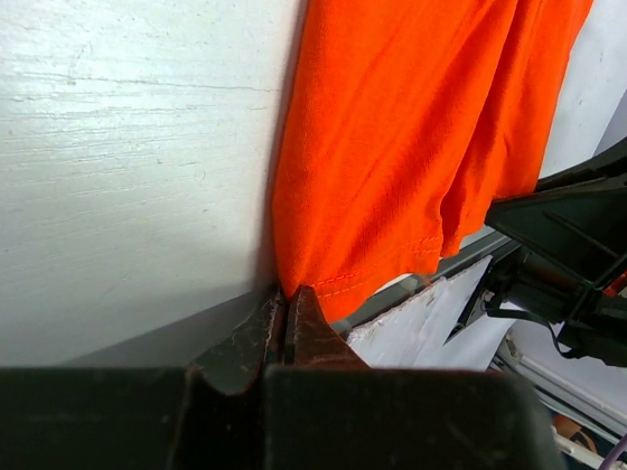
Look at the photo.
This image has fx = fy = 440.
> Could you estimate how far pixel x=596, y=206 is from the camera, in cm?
24.9
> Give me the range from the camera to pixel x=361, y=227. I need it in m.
0.164
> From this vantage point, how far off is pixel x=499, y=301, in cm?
40.4
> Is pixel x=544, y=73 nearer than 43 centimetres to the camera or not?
Yep.
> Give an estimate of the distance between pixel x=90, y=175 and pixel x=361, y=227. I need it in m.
0.101
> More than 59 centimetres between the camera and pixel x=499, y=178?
Nope.
